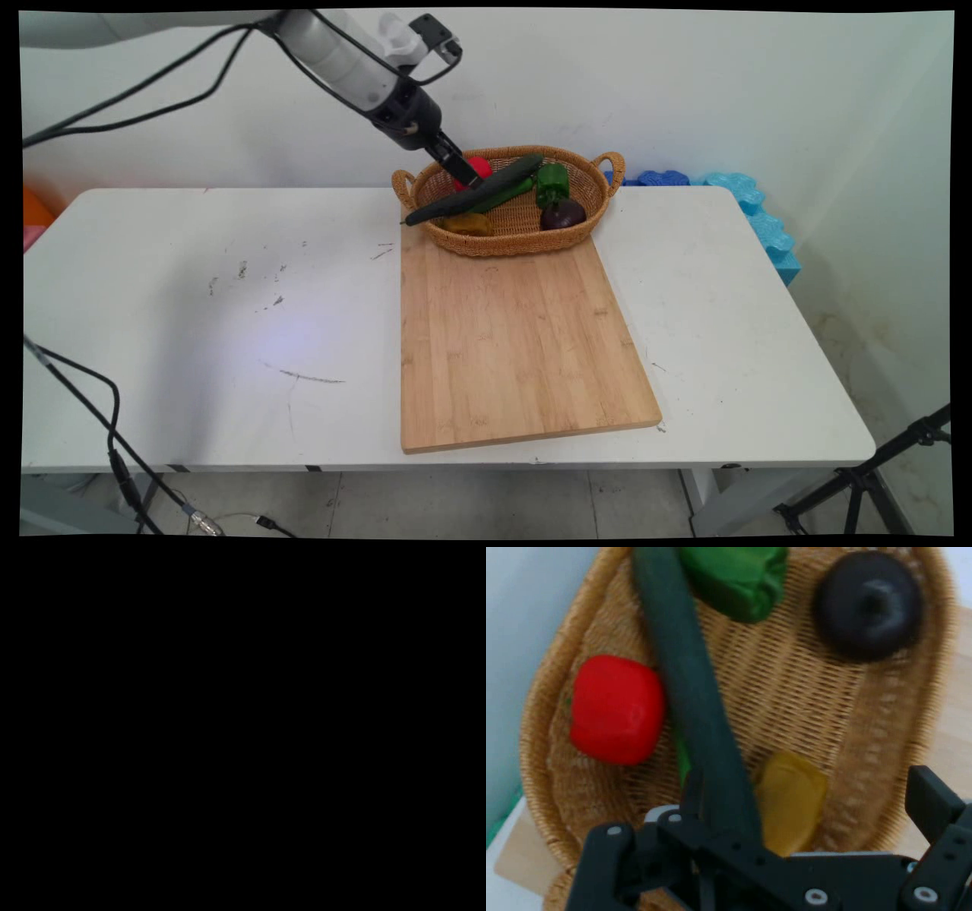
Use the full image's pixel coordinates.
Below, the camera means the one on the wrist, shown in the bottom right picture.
Does the camera see the surface at [924, 882] from a shorter distance than the surface at [897, 695]?
A) Yes B) No
Answer:
A
i need the depth for the cucumber at [679, 660]
A) 31.2 cm B) 11.8 cm C) 50.6 cm D) 19.2 cm
Answer:
A
Compute the depth of the red pepper at [615, 710] in camera coordinates.
A) 48.2 cm B) 31.2 cm C) 74.4 cm D) 20.2 cm
Answer:
B
Can you tell how far the surface at [558, 707] is from the camera?
A) 33.2 cm B) 3.2 cm C) 15.2 cm D) 7.0 cm
Answer:
A
Can you tell how far the surface at [941, 588] is from the camera?
A) 113.0 cm B) 61.0 cm C) 32.9 cm D) 17.7 cm
Answer:
C
How far does the surface at [498, 847] lie from the point of view of this shot?
A) 64.6 cm B) 35.7 cm
Answer:
B
